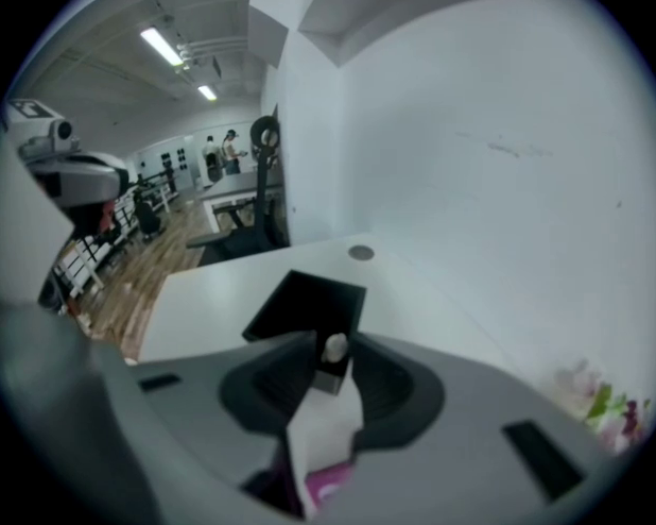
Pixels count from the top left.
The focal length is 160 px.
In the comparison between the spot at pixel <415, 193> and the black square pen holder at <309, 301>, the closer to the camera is the black square pen holder at <309, 301>.
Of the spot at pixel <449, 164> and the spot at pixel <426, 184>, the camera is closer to the spot at pixel <449, 164>.
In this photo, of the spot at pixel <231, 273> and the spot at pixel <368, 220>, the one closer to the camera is the spot at pixel <231, 273>.
